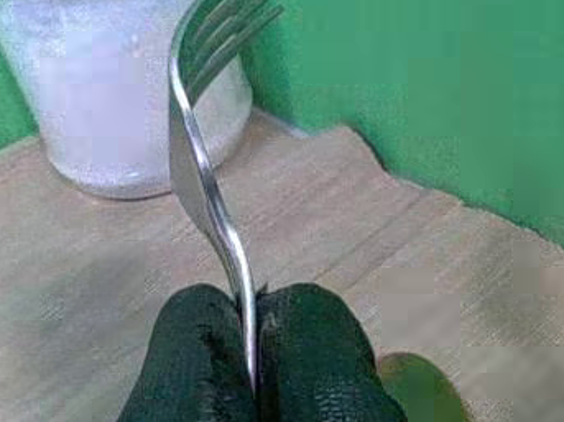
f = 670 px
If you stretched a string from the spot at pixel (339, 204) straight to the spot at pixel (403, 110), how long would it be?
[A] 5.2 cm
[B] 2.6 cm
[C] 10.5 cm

[A]

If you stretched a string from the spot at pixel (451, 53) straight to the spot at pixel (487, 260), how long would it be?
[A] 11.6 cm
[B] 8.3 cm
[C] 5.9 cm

[B]

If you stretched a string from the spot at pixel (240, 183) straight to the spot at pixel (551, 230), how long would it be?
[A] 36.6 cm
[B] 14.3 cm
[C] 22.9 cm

[B]

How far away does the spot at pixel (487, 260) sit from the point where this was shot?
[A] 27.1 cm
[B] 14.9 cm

[A]

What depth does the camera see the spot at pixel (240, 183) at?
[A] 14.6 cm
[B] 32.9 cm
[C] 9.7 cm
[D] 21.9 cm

[B]

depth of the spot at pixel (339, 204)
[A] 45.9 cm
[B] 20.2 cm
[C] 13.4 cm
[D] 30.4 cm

[D]

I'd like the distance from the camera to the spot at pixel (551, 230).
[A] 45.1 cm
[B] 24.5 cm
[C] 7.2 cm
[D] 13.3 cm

[B]

